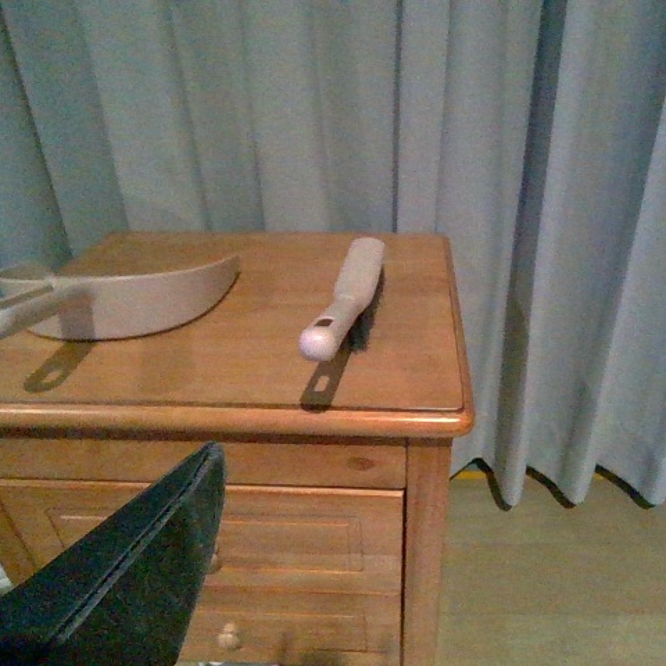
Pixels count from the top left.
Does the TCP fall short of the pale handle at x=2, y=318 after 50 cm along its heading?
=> no
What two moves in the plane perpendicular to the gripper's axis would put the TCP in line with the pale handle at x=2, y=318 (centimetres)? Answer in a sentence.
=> The in-plane displacement from the gripper axis to the pale handle at x=2, y=318 amounts to 29.5 cm to the left and 11.5 cm down.
